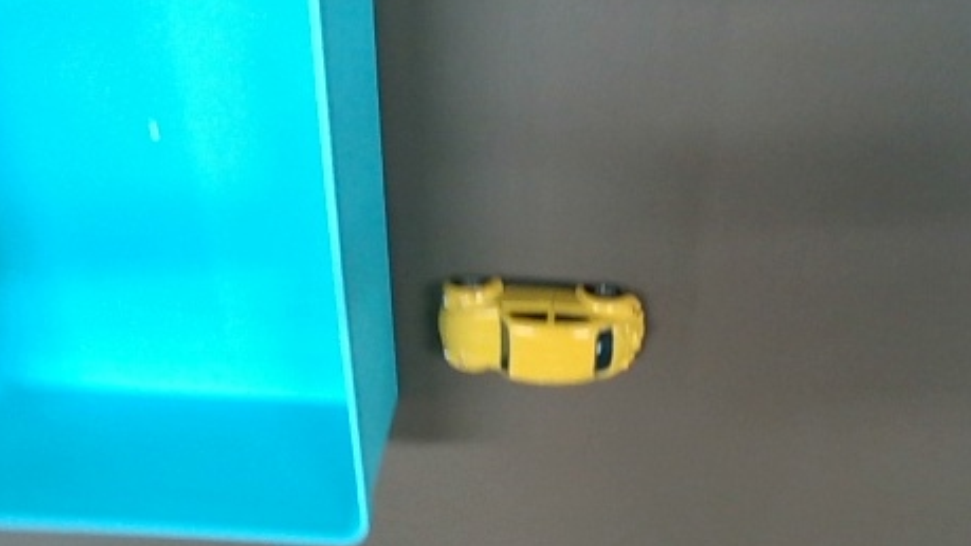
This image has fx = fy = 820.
the car @ (529, 331) tip-to-tip length (cm):
10.4
the car @ (529, 331) camera distance (cm):
40.5
true width of the car @ (529, 331) (cm):
5.2
